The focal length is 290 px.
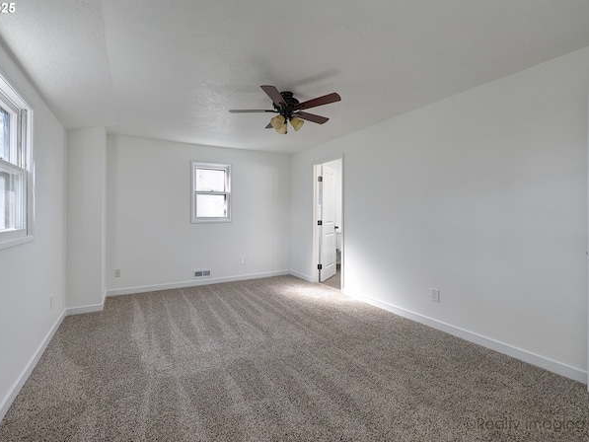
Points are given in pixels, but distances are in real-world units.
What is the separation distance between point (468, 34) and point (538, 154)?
1.19 meters

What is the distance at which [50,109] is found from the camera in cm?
287

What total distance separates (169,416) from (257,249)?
391cm

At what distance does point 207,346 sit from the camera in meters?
2.77

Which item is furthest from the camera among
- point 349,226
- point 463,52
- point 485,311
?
point 349,226

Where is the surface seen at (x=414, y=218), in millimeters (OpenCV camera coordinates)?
(1413, -29, 3510)

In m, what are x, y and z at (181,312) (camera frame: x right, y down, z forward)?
(-1.45, 1.17, 3.72)

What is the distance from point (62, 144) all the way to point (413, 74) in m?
3.87

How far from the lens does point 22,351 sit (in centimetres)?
213

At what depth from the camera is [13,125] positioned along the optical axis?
2220 millimetres

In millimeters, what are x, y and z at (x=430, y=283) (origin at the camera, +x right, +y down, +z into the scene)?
(1521, 702, 3345)

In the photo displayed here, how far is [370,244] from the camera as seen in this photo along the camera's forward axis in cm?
413

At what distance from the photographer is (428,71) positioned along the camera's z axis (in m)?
2.58

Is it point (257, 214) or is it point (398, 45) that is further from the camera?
point (257, 214)

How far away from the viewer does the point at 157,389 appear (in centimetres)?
209

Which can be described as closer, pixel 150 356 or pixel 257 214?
pixel 150 356

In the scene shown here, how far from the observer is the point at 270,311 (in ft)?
12.5

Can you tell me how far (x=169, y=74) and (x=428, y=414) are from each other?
3.22 m

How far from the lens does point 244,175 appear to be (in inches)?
217

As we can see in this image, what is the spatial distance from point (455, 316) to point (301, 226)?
313 centimetres

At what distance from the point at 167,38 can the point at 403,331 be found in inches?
134

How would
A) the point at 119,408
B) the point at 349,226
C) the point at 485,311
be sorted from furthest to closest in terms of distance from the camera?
the point at 349,226
the point at 485,311
the point at 119,408
